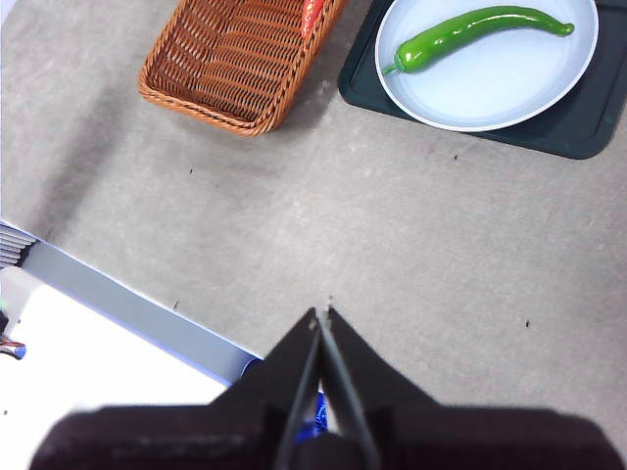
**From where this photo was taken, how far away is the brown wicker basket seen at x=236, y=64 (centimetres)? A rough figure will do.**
53

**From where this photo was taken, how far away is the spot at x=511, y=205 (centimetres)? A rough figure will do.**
40

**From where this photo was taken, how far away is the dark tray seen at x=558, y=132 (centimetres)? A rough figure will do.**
40

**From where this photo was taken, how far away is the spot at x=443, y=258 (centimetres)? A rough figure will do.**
41

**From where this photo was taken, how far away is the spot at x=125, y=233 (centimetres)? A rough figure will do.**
53

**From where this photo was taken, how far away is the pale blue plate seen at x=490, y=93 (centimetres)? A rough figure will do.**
43

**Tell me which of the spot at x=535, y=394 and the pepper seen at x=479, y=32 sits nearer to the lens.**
spot at x=535, y=394

